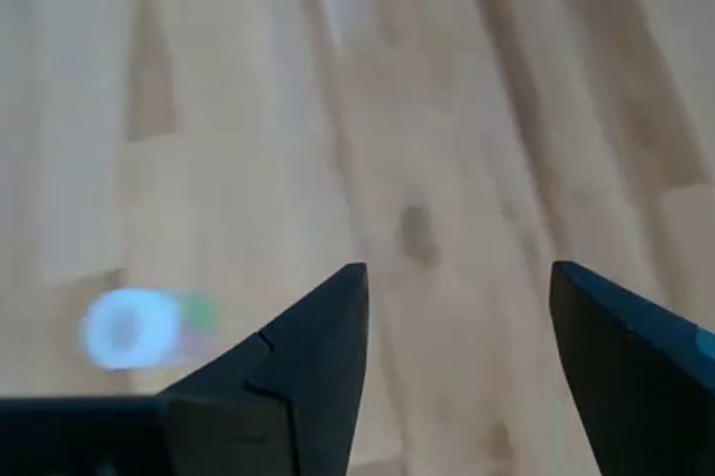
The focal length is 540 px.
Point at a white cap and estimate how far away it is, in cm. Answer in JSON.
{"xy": [131, 324], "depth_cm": 21.8}
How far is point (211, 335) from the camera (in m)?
0.27
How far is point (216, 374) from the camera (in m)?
0.06
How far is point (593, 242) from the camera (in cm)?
26.8
